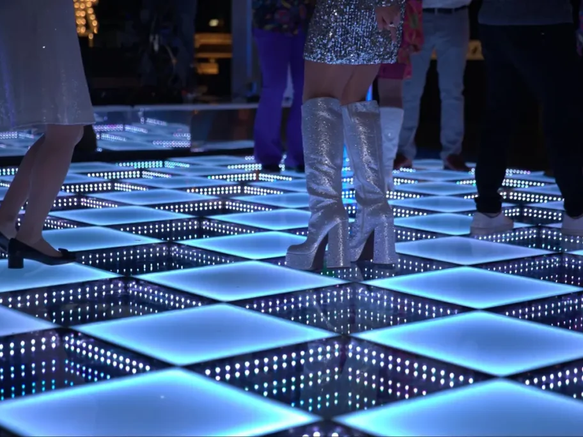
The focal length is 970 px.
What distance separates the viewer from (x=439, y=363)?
1.79 m

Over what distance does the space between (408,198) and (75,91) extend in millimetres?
1854

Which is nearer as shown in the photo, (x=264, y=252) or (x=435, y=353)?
(x=435, y=353)

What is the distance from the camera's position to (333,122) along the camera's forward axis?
8.37 ft

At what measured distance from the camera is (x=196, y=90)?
6253mm

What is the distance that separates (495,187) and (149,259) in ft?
4.06

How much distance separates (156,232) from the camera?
3186 millimetres

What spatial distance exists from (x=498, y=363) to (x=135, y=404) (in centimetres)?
67

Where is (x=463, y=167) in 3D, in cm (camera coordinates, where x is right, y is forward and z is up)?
(92, 517, 27)

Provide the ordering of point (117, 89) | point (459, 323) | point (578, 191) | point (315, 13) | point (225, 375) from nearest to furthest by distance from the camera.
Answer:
point (225, 375) → point (459, 323) → point (315, 13) → point (578, 191) → point (117, 89)

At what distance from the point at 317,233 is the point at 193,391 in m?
0.99

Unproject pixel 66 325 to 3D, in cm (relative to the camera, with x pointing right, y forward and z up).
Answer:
(-47, 203, -22)

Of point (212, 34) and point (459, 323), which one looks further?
point (212, 34)

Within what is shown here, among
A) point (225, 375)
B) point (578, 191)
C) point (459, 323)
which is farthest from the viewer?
point (578, 191)

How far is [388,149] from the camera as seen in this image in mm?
4115

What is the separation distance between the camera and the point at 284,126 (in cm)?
731

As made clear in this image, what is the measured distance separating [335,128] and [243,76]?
13.0 ft

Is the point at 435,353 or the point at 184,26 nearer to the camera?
the point at 435,353

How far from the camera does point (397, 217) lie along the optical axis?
355cm

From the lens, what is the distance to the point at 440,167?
5.34 meters

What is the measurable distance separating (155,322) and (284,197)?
201cm

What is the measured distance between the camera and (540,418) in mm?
1517

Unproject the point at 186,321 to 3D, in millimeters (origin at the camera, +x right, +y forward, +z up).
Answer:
(-223, 2068, -219)
